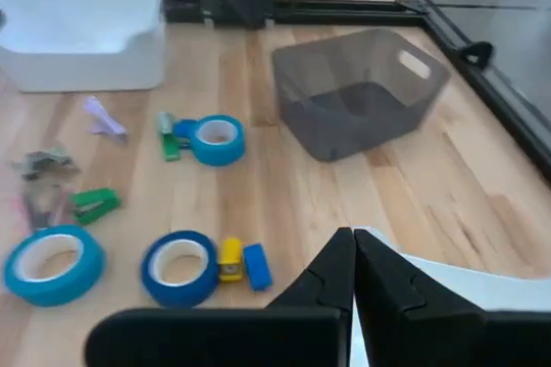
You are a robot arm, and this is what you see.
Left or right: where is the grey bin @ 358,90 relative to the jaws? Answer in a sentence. The lateral correction needed for the grey bin @ 358,90 is to the right.
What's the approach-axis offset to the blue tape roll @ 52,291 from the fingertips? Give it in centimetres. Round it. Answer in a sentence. Moving straight along its axis, the tool tip reaches the level of the blue tape roll @ 52,291 after 11 centimetres.
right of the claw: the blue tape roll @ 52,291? No
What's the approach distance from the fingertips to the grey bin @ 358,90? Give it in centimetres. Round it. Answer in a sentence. To be level with the grey bin @ 358,90, the gripper must still advance 43 centimetres.
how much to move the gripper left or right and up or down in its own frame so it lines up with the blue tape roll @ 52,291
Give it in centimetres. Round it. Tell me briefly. The gripper should go 21 centimetres left and 11 centimetres down.
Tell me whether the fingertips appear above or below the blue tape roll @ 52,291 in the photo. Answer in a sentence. In the photo, the fingertips are above the blue tape roll @ 52,291.
